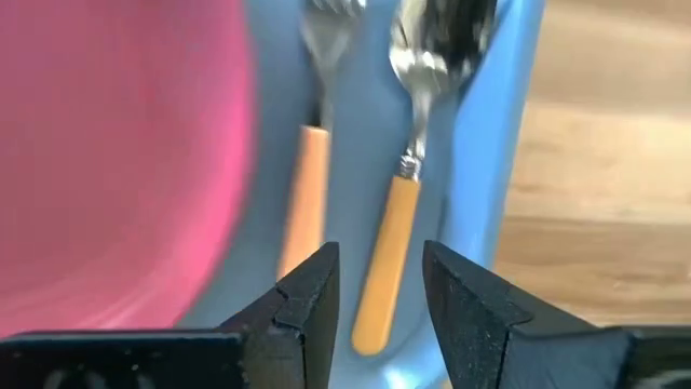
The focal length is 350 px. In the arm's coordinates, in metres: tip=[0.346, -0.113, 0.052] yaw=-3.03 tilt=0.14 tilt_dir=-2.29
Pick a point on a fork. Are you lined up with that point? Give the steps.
Fork: pixel (308, 174)
Spot straight below the gripper: (362, 201)
Error right in the picture ≈ -0.024 m
Error up in the picture ≈ 0.016 m
Picture right, in the arm's axes = (cos(yaw), sin(yaw)) = (cos(-3.03), sin(-3.03)) = (-0.994, -0.111)
Picture up, in the arm's axes = (-sin(yaw), cos(yaw)) = (0.111, -0.994)
Move = error right * picture right + error up * picture up = -0.024 * (-0.994, -0.111) + 0.016 * (0.111, -0.994) = (0.026, -0.013) m
Target = tip + move = (0.346, -0.113) + (0.026, -0.013) = (0.372, -0.126) m
Distance to move = sqrt(0.026^2 + (-0.013)^2) = 0.029 m
Lined up (within 0.02 m)? 0.029 >= 0.02, so no
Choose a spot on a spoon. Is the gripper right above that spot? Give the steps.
Spoon: pixel (416, 162)
Spot straight below the gripper: (362, 201)
Error right in the picture ≈ 0.025 m
Error up in the picture ≈ 0.018 m
Picture right, in the arm's axes = (cos(yaw), sin(yaw)) = (cos(-3.03), sin(-3.03)) = (-0.994, -0.111)
Picture up, in the arm's axes = (-sin(yaw), cos(yaw)) = (0.111, -0.994)
Move = error right * picture right + error up * picture up = 0.025 * (-0.994, -0.111) + 0.018 * (0.111, -0.994) = (-0.023, -0.021) m
Target = tip + move = (0.346, -0.113) + (-0.023, -0.021) = (0.323, -0.134) m
Distance to move = sqrt((-0.023)^2 + (-0.021)^2) = 0.031 m
Lined up (within 0.02 m)? 0.031 >= 0.02, so no
